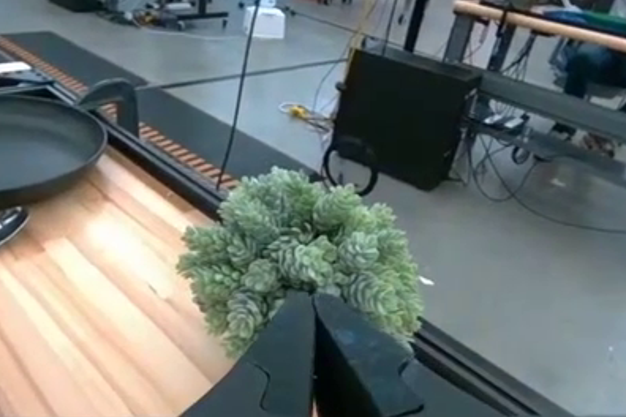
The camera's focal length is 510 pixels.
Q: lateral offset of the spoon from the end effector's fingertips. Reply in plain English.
About 24.3 cm to the left.
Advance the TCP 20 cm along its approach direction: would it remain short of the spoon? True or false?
True
